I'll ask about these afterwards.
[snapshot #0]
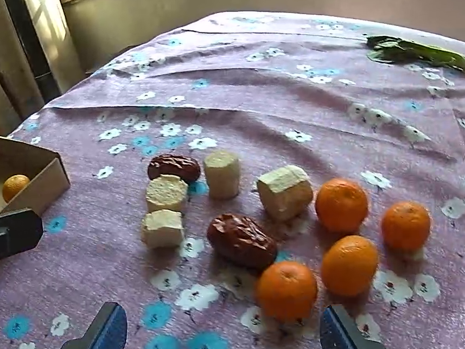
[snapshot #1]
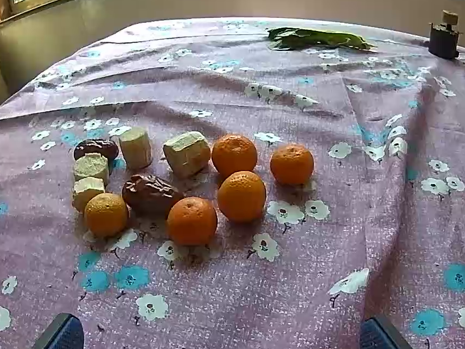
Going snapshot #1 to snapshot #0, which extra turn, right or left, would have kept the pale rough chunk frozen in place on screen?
Right.
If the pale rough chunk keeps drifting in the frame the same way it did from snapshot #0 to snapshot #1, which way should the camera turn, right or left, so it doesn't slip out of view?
Left.
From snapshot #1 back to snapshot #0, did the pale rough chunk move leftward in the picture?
No.
